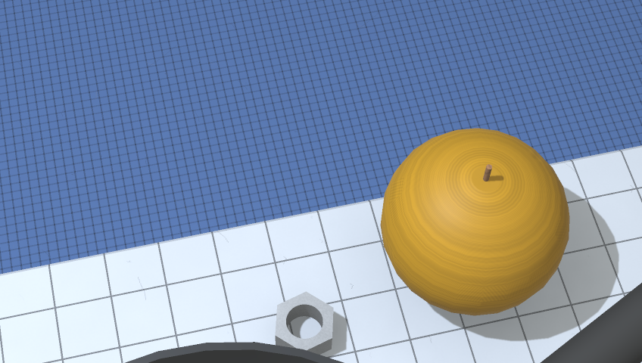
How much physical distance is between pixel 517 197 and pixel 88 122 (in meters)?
1.067

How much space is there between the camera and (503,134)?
1.799 ft

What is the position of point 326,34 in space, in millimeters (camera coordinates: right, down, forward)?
(7, -189, 1591)

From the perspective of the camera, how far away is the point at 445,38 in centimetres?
159.1

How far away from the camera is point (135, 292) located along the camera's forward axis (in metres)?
0.579

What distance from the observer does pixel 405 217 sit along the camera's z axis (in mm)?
531

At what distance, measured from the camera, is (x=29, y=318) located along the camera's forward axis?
0.571 metres

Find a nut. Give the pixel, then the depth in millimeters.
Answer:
[308, 309], 567 millimeters

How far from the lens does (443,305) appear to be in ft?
1.779

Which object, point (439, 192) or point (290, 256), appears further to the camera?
point (290, 256)

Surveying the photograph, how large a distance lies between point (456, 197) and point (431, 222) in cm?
1.5

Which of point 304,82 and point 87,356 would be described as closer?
point 87,356

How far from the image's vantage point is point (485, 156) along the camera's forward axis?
0.530 meters

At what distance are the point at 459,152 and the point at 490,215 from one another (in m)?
0.033

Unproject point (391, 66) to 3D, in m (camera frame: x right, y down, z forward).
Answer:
(0.090, -0.145, 1.568)

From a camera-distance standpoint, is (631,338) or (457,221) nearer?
(631,338)

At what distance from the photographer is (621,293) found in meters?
0.583

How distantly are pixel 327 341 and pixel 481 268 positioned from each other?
0.082 m
